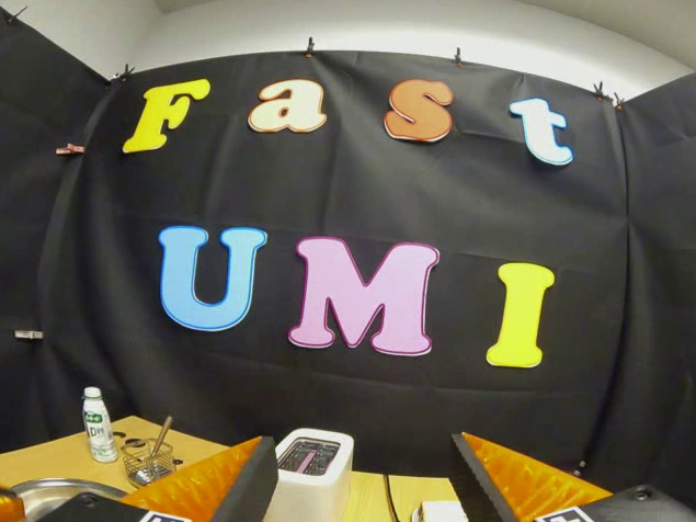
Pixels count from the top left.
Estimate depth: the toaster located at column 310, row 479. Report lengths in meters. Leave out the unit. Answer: 0.425
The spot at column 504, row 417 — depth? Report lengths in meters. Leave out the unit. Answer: 0.801
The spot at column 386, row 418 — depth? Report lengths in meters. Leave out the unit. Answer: 0.834
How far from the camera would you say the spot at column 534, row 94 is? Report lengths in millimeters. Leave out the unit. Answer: 1003
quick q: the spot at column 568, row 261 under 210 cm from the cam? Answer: yes
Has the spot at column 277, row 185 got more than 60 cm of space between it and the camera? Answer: yes
